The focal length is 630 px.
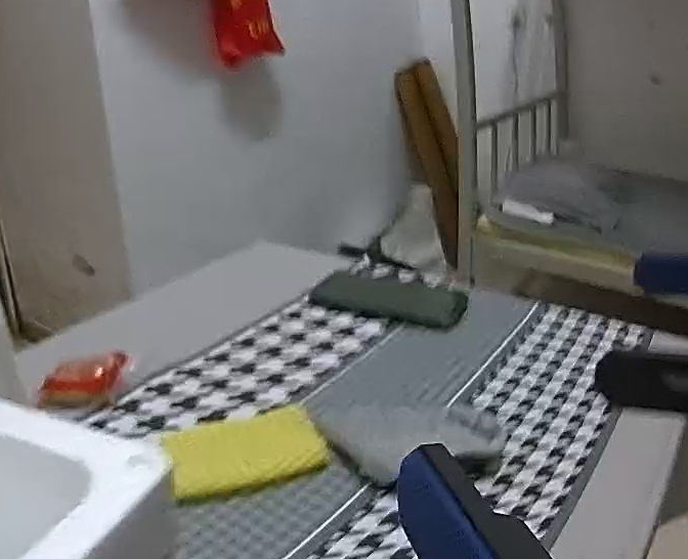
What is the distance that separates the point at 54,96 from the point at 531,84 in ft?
5.86

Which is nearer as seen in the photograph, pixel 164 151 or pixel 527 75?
pixel 164 151

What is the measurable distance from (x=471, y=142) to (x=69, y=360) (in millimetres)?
1294

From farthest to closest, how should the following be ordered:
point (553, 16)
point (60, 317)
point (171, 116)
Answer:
point (553, 16) > point (60, 317) > point (171, 116)

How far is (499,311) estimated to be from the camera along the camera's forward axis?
0.66 meters

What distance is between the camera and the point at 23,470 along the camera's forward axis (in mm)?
212

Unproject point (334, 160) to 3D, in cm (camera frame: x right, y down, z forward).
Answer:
(-2.6, -41.5, 219.6)

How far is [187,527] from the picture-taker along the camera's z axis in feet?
1.24

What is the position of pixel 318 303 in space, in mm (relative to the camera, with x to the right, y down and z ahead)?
(-27, 26, 679)

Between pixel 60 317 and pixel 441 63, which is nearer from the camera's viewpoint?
pixel 60 317

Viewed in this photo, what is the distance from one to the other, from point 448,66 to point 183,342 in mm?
2276

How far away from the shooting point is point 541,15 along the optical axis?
2251 mm

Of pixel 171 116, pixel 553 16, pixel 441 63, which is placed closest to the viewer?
pixel 171 116

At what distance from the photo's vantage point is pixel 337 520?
1.277 ft

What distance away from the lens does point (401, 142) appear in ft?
8.40

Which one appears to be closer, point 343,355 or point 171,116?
point 343,355

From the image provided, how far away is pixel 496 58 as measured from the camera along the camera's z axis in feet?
7.97

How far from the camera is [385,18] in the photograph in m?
2.33

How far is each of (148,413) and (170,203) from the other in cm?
122.3

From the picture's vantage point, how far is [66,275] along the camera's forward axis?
5.977 ft

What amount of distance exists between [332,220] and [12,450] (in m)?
2.07

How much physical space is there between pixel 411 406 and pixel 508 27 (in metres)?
2.24

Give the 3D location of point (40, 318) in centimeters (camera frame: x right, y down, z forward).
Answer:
(-107.1, 14.4, 205.5)
